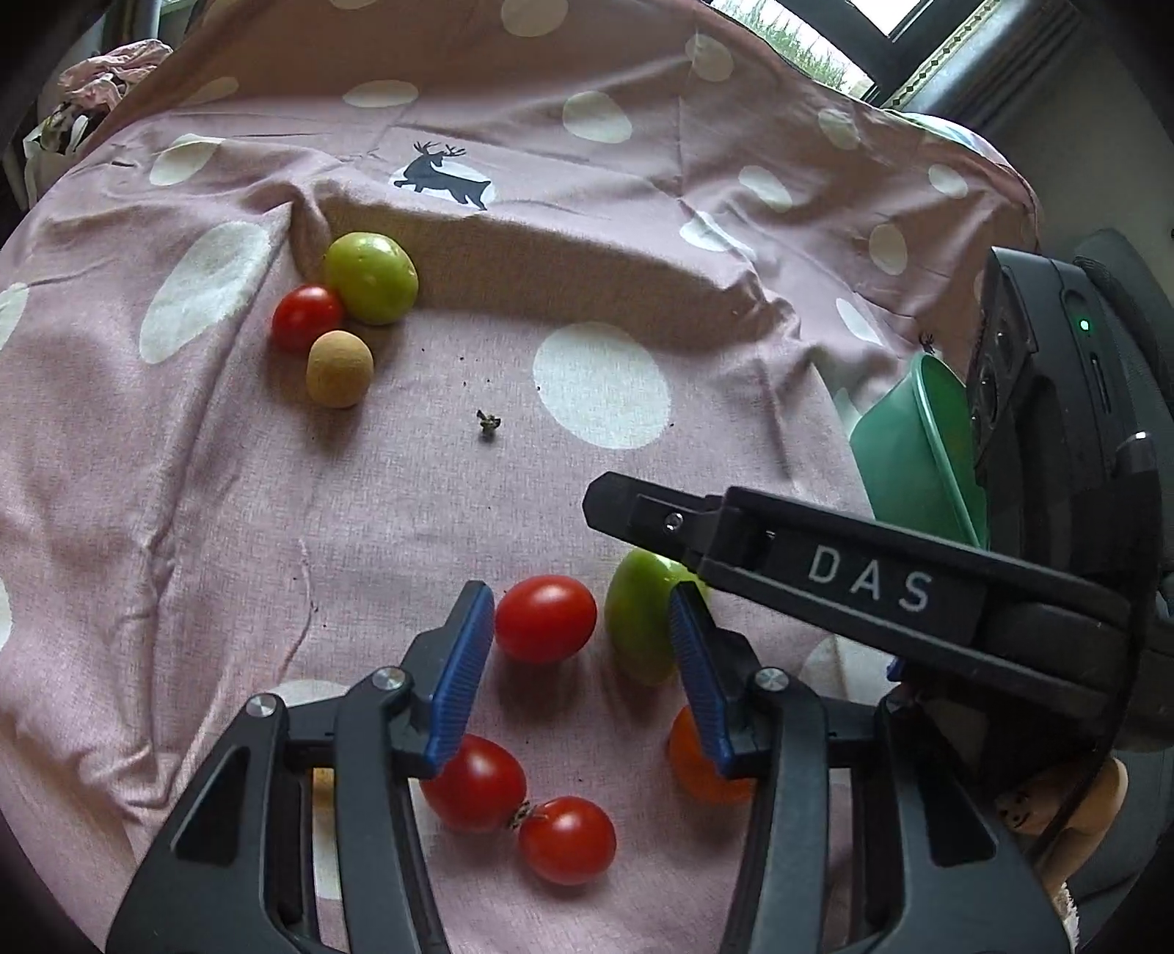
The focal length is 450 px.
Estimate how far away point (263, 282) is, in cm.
12.4
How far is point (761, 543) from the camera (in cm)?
7.6
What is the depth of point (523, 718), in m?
0.123
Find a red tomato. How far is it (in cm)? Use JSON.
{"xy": [544, 621], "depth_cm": 11.9}
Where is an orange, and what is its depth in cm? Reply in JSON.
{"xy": [695, 770], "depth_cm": 11.0}
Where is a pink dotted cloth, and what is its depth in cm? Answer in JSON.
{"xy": [706, 256], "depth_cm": 24.6}
